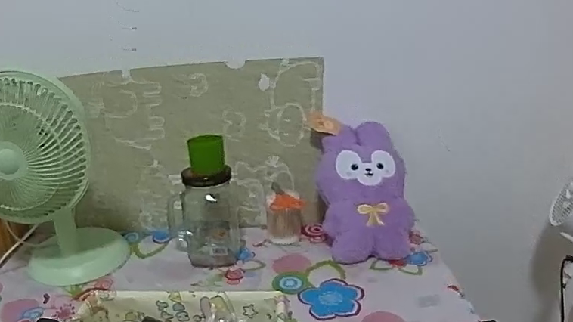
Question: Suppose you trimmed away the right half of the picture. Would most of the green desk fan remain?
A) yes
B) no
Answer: A

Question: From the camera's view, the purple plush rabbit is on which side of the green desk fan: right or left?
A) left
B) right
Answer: B

